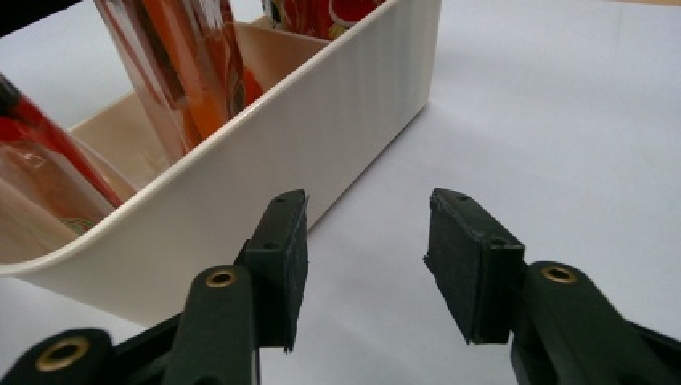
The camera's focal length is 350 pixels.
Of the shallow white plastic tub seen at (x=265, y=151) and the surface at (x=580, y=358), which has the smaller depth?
Of the two, the shallow white plastic tub seen at (x=265, y=151) and the surface at (x=580, y=358), the one nearest the camera is the surface at (x=580, y=358).
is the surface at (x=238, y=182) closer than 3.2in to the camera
No
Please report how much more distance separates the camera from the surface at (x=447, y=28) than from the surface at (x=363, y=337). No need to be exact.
Relative to the camera, the surface at (x=447, y=28) is deeper than the surface at (x=363, y=337) by 6in.
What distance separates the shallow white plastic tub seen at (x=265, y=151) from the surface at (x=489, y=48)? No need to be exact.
In the real scene, the shallow white plastic tub seen at (x=265, y=151) and the surface at (x=489, y=48) are separated by 9in, point to point.
